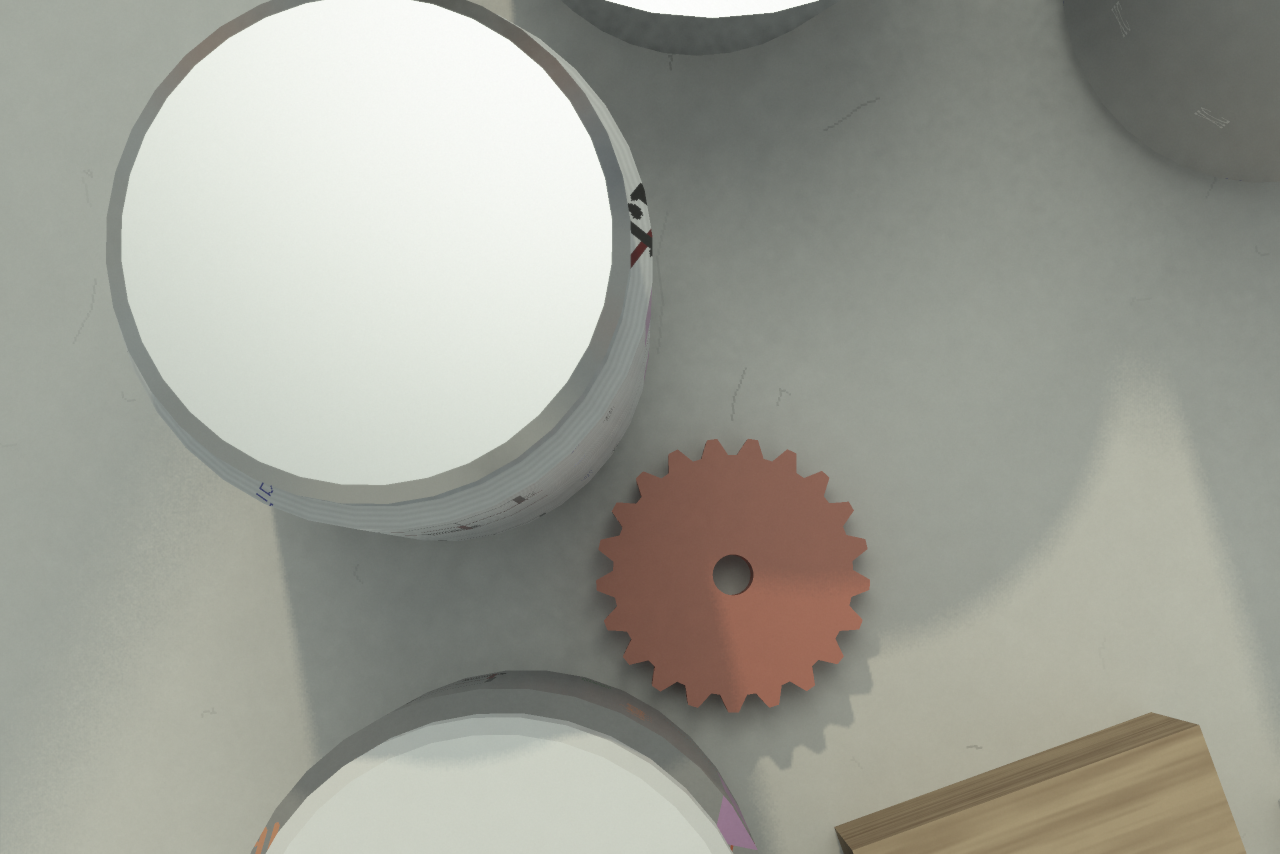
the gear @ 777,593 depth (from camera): 18.3 inches
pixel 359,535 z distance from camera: 18.9 inches
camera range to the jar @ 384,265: 13.3 inches
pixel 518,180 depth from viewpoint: 13.3 inches
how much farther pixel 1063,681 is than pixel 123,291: 5.5 inches
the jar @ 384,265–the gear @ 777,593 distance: 5.6 inches
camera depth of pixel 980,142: 19.0 inches
